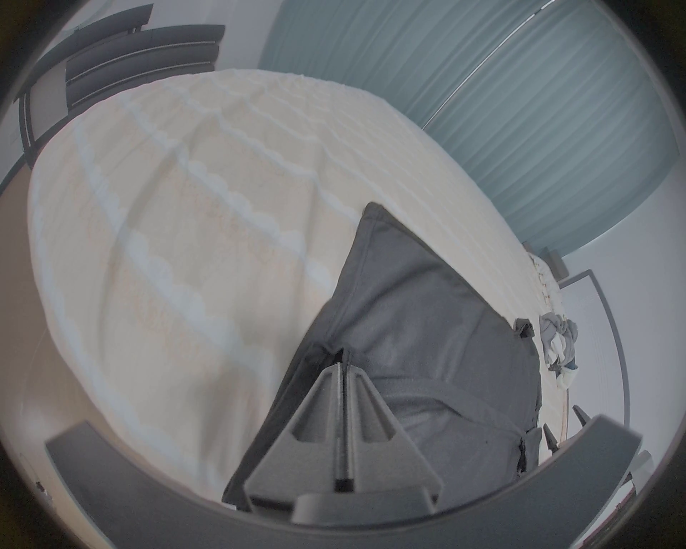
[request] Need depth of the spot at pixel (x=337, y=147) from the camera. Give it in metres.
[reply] Estimated at 0.244 metres.
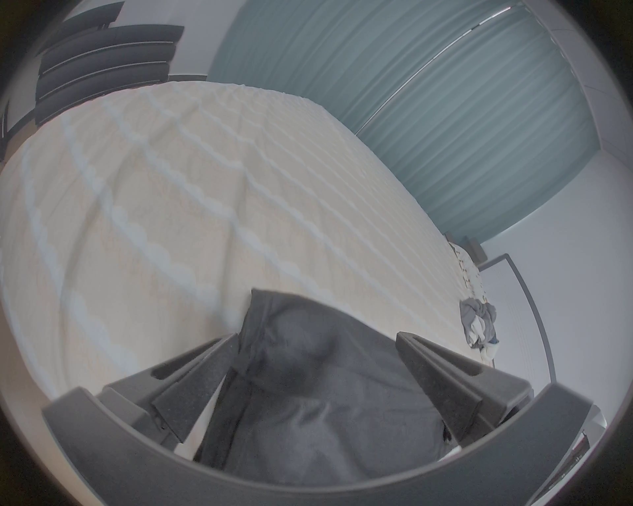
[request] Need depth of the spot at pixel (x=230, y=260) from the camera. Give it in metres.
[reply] Estimated at 0.151 metres.
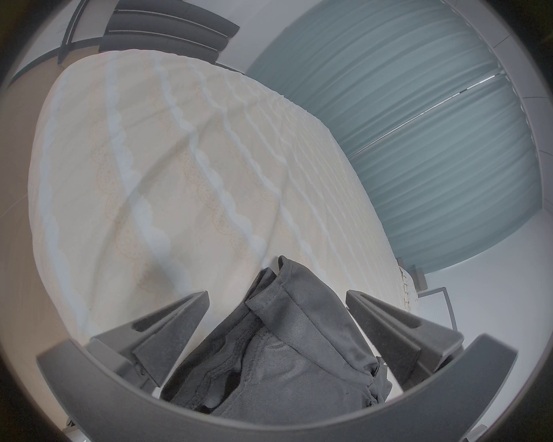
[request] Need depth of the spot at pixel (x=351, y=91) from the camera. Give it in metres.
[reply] Estimated at 1.050 metres.
